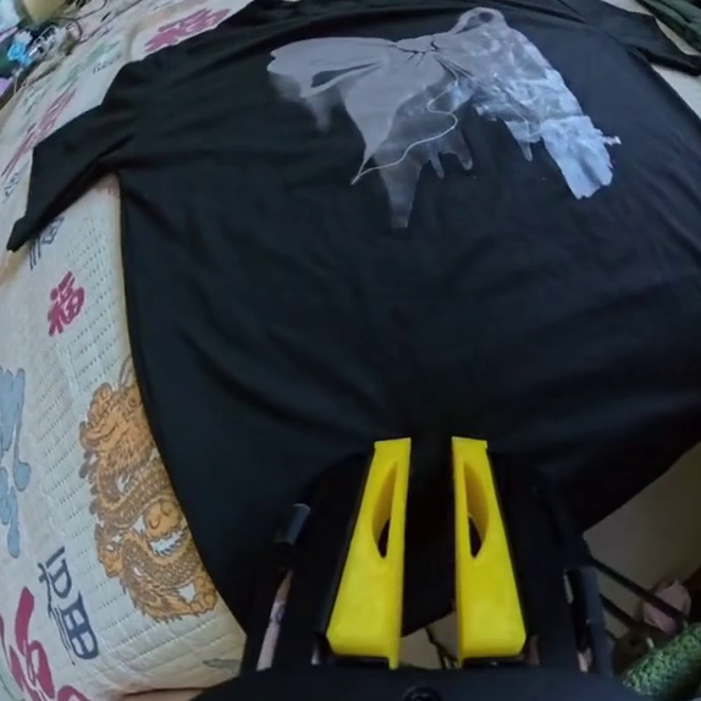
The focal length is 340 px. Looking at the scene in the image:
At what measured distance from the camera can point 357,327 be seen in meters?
0.195

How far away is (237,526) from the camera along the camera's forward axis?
0.176 meters

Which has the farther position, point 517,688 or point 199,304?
point 199,304

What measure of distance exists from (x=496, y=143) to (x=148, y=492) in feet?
1.085

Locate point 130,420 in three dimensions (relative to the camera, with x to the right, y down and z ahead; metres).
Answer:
(-0.154, 0.038, 0.214)

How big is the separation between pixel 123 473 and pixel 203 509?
0.075m

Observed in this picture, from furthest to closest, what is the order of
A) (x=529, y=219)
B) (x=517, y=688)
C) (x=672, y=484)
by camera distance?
1. (x=672, y=484)
2. (x=529, y=219)
3. (x=517, y=688)

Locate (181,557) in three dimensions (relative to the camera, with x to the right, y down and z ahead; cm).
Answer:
(-11.5, 12.0, 18.1)

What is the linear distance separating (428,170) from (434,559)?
9.55 inches

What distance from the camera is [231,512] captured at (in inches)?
7.08

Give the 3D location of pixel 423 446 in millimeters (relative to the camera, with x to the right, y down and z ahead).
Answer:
(37, 50, 172)

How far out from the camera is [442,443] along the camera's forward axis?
0.558ft

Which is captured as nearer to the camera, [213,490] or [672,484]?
[213,490]

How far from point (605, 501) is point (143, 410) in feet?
1.031

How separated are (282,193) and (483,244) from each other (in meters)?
0.134

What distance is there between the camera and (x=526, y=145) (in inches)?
8.30

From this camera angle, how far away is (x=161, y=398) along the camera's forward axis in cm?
20.3

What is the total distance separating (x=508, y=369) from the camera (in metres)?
0.173

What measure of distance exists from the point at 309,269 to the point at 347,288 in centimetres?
2.7

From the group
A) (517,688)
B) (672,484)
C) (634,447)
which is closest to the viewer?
(517,688)

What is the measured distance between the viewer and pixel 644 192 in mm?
192

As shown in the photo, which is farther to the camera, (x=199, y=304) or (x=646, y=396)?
(x=199, y=304)

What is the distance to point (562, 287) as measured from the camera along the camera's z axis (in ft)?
0.592
